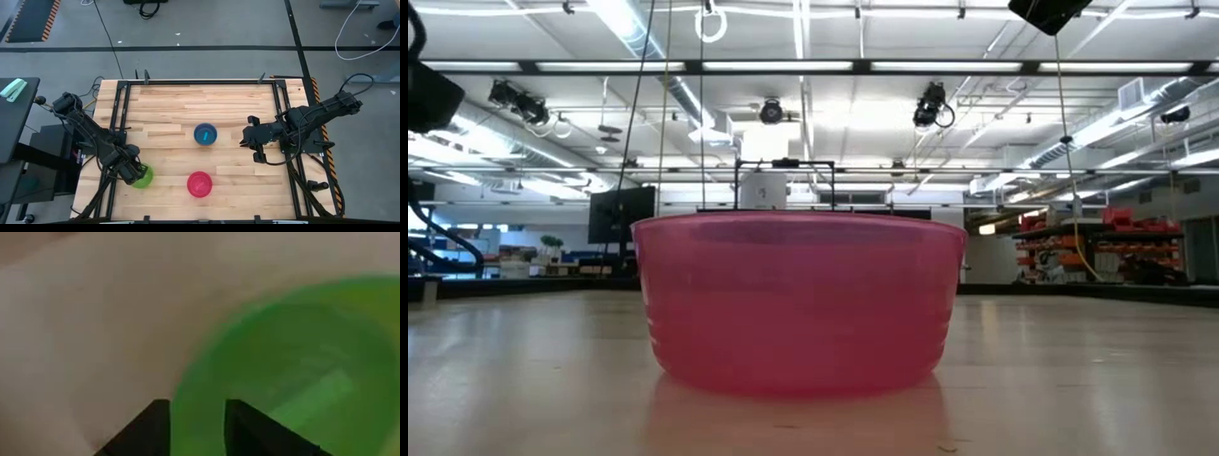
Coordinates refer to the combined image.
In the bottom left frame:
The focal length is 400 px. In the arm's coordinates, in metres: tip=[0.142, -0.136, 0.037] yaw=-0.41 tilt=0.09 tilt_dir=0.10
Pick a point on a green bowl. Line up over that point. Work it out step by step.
Green bowl: pixel (347, 416)
Where the gripper would land: (179, 356)
Error right in the picture ≈ 0.066 m
Error up in the picture ≈ -0.021 m
Picture right, in the arm's axes = (cos(yaw), sin(yaw)) = (cos(-0.41), sin(-0.41)) = (0.917, -0.399)
Picture up, in the arm's axes = (-sin(yaw), cos(yaw)) = (0.399, 0.917)
Move = error right · picture right + error up · picture up = 0.066 · (0.917, -0.399) + (-0.021) · (0.399, 0.917) = (0.052, -0.046) m
Target = tip + move = (0.142, -0.136) + (0.052, -0.046) = (0.194, -0.182) m
Length of the move = √(0.052² + (-0.046)²) = 0.069 m
Lined up before the move (within 0.02 m)? 0.069 ≥ 0.02, so no
